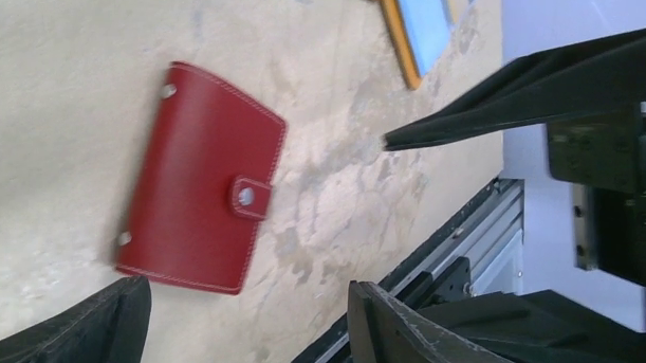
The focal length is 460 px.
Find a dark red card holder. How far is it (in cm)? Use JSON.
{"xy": [197, 215], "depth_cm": 22.7}
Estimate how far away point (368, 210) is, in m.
0.377
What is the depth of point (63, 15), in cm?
19.1
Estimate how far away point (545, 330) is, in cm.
19.1
